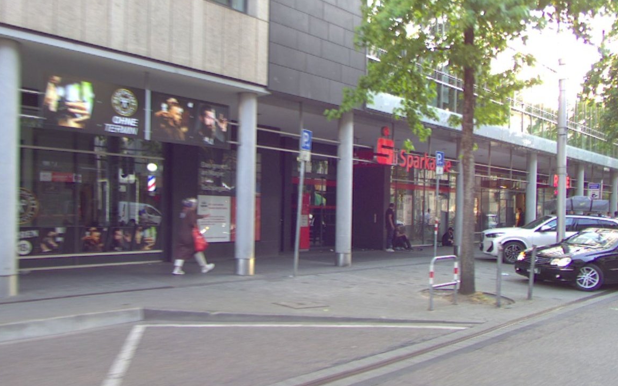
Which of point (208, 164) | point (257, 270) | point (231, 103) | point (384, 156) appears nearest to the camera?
point (257, 270)

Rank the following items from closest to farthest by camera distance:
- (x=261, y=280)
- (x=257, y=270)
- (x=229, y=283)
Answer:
(x=229, y=283)
(x=261, y=280)
(x=257, y=270)

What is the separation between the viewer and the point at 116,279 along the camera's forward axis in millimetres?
9703

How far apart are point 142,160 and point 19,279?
223 inches

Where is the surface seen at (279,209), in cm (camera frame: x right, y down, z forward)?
(-93, 48, 1636)

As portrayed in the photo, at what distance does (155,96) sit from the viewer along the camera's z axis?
9.79 metres

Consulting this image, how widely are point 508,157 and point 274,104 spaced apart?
16710mm

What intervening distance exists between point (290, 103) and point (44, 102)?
6.49 m

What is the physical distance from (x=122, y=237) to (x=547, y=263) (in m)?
9.94

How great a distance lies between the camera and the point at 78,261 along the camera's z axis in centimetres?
1171

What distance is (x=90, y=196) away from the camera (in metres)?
15.9

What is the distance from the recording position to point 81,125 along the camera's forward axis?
867cm

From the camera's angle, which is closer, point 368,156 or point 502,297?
point 502,297

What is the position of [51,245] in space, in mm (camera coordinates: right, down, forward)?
(-5726, 1107, 11172)

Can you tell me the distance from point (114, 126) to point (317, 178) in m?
11.4

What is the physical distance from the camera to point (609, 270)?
41.0ft

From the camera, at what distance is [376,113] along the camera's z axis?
15.0 m

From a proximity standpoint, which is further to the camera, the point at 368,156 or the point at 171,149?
the point at 368,156

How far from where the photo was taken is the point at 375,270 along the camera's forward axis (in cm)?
1306

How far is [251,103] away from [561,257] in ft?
25.3

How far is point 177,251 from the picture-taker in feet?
36.8

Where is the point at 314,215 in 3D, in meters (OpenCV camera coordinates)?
(0.18, 0.94, 22.76)

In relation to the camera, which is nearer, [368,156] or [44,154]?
[44,154]
